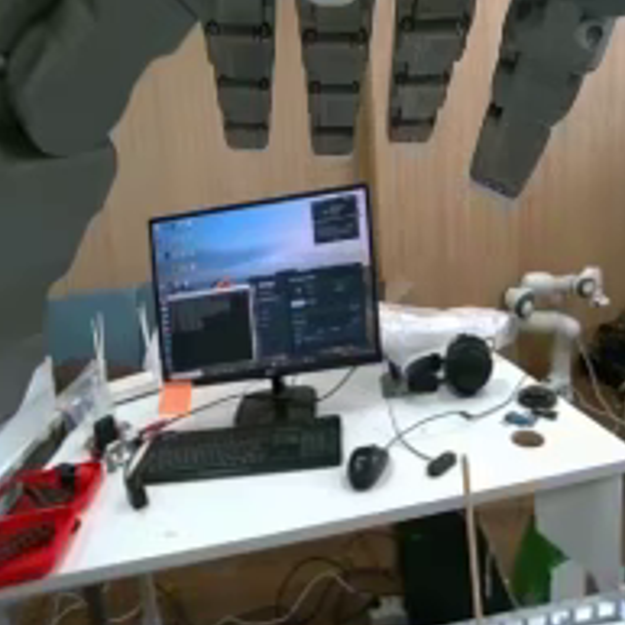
Measured from the camera, pixel (351, 374) is one hundred twenty-seven centimetres away.
Pixel (85, 293) is at a depth of two hundred forty-four centimetres.
Of pixel (24, 613) and pixel (273, 471), the camera is farther from pixel (24, 613).
The image puts pixel (166, 325) at a depth of one hundred nine centimetres.
The camera's distance to pixel (623, 157) comes out to two hundred seventy-six centimetres.
The depth of pixel (477, 403) is one hundred three centimetres.
From pixel (351, 374) to pixel (24, 613) it is one hundred sixty centimetres.
